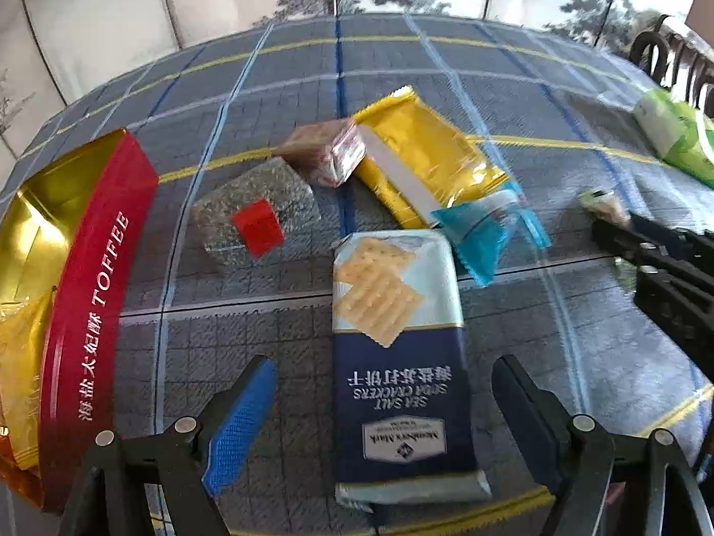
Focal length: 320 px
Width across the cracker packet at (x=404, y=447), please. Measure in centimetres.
5.0

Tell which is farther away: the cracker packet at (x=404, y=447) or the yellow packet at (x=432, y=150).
yellow packet

